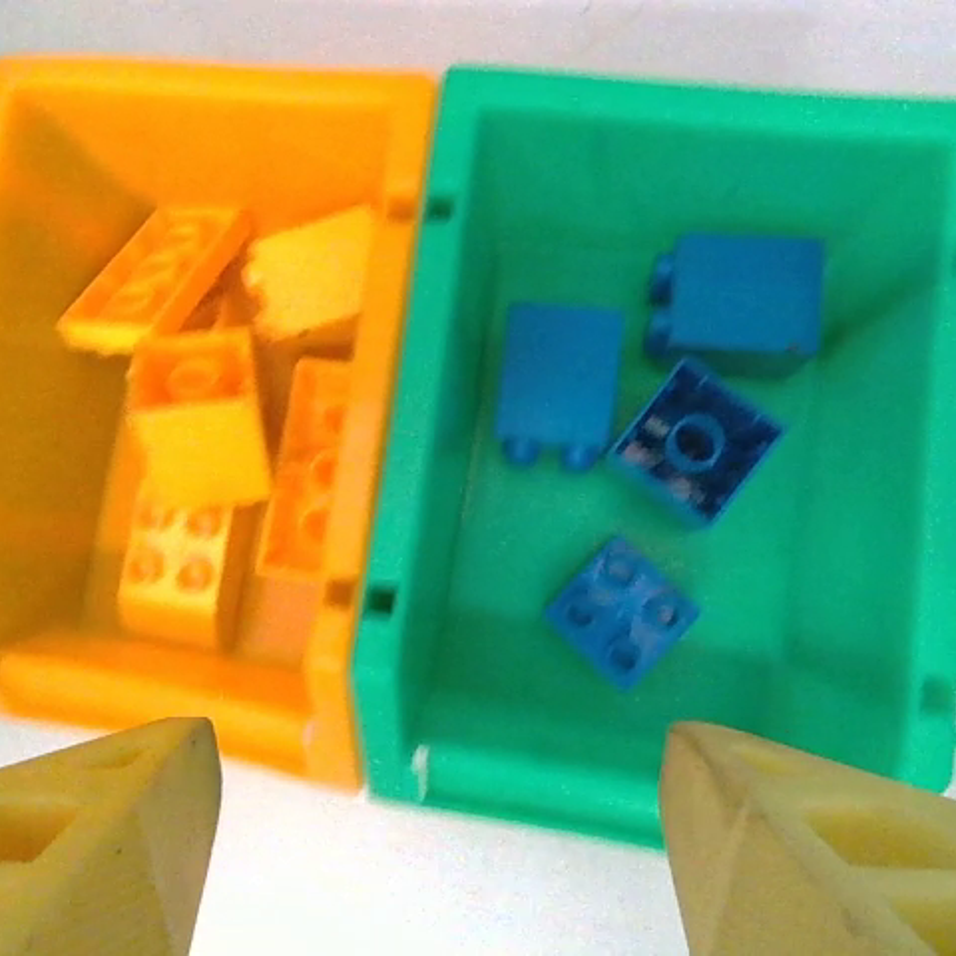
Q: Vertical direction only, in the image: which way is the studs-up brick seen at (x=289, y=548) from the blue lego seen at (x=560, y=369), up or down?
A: Down.
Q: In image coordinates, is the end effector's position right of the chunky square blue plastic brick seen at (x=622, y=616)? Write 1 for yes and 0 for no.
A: 0
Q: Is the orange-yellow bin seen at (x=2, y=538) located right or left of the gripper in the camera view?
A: Left.
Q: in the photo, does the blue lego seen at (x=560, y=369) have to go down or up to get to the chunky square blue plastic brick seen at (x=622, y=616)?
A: Down.
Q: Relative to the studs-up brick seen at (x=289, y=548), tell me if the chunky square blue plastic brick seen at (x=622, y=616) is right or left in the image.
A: Right.
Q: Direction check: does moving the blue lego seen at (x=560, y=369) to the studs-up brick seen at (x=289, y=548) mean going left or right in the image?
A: Left.
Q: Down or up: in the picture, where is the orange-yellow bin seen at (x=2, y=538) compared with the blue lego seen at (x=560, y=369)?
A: Down.
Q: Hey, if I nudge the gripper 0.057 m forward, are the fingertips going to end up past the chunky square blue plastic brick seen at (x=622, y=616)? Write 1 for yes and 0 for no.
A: 0
